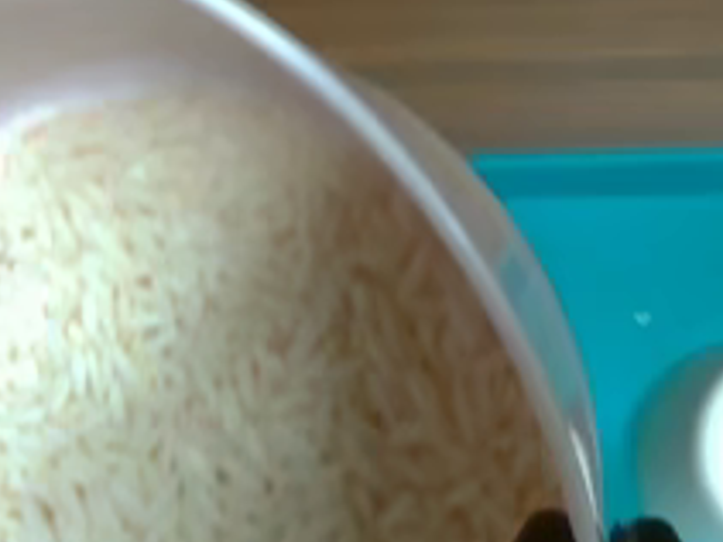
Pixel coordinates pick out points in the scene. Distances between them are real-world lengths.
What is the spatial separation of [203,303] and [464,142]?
11.92 inches

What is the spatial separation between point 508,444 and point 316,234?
0.029 metres

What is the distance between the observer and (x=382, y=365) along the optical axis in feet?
0.393

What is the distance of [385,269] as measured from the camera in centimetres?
11.9

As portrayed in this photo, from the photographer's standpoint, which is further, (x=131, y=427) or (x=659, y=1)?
(x=659, y=1)

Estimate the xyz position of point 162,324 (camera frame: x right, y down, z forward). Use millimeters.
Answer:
(-20, 5, 125)

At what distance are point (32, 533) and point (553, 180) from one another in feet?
0.973

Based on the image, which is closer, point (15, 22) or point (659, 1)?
point (15, 22)

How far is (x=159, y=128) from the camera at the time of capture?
12.3 cm

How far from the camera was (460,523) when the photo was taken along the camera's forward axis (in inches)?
4.64

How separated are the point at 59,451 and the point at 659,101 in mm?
327

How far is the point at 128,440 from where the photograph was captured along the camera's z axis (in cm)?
12.7

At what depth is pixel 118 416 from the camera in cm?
12.7

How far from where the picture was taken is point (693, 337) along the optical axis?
1.281 feet

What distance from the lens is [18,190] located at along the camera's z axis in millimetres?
128

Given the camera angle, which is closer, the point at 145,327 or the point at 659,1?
the point at 145,327

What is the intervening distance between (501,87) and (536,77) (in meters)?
0.014

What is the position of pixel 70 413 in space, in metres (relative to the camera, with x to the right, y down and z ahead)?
(-0.030, 0.015, 0.128)

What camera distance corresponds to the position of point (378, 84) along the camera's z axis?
426 mm

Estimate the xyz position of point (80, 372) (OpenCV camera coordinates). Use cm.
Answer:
(-2.8, 1.0, 12.7)

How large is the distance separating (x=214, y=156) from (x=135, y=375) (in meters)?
0.025
